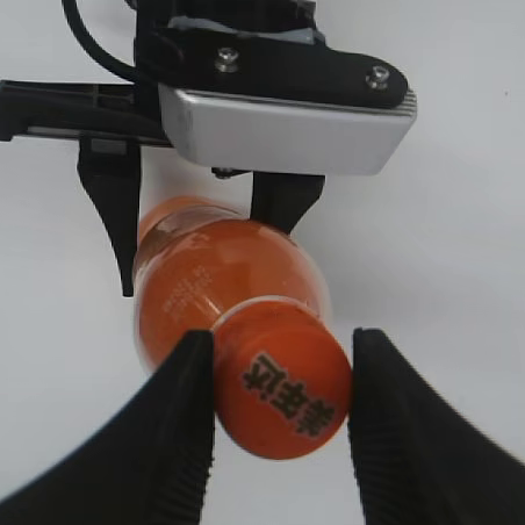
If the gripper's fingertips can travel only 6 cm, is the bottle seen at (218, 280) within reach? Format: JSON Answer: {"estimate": true}
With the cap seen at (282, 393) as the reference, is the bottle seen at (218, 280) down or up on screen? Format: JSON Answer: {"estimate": "up"}
